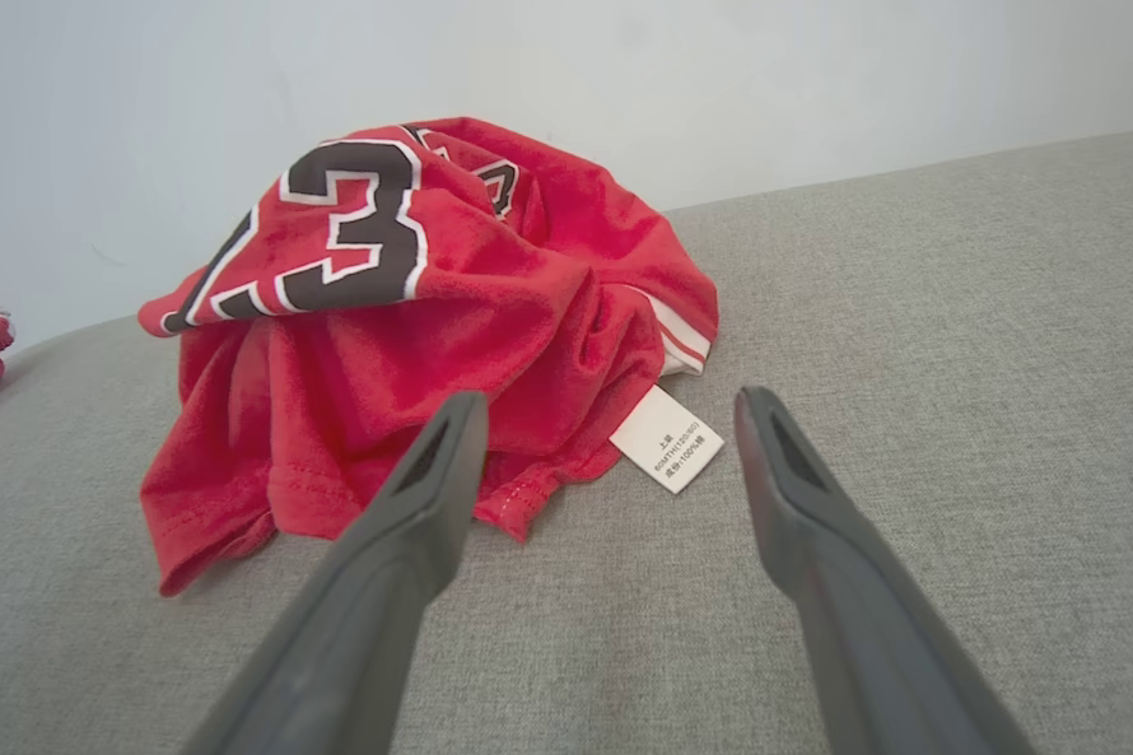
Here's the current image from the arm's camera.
Operator: Point to the jersey, then give the depth in centimetres.
Robot: (415,307), 19cm
Operator: Find the label and give the pixel.
Robot: (668,438)
